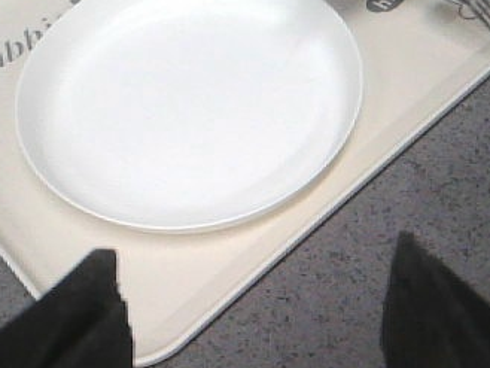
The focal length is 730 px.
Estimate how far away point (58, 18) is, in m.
0.449
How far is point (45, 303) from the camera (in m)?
0.094
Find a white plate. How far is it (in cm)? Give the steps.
Pixel: (191, 96)
Edges: (17, 96), (361, 96)
Apparent size = 361 - 17 = 344 px
True size ≈ 18.2 cm
Depth = focal length * true size / apparent size = 730 * 18.2 / 344 = 38.6 cm
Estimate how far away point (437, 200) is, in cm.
35.2
